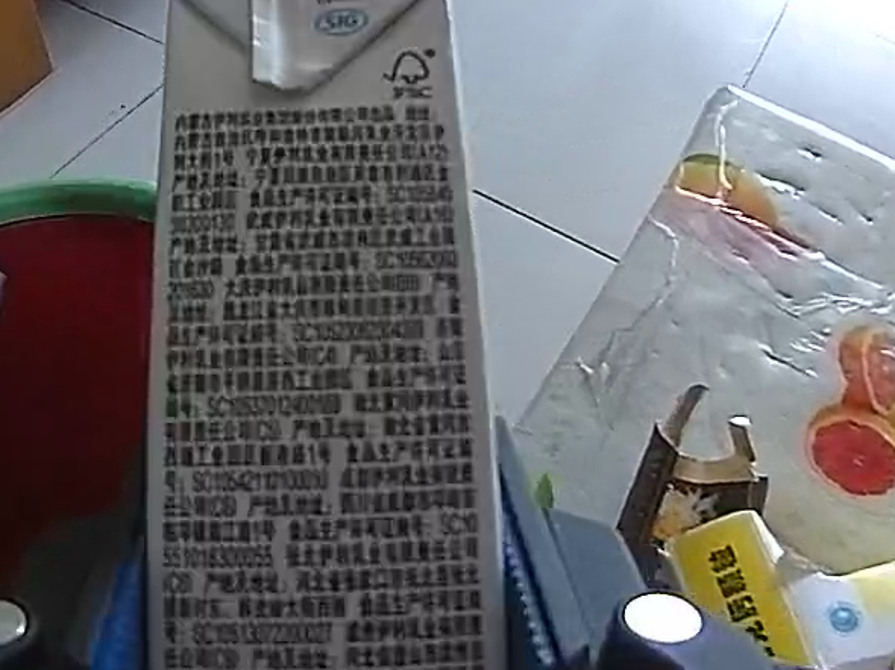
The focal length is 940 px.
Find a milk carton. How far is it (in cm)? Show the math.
Pixel: (317, 441)
Edge pixels: (149, 445), (490, 433)
Apparent size = √((490 − 149)² + (445 − 433)²) = 341 px
Actual size ≈ 3.5 cm
Distance = focal length × actual size / apparent size = 940 × 3.5 / 341 = 9.6 cm
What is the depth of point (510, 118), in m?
1.043
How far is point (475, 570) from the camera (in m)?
0.086
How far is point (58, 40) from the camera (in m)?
1.182
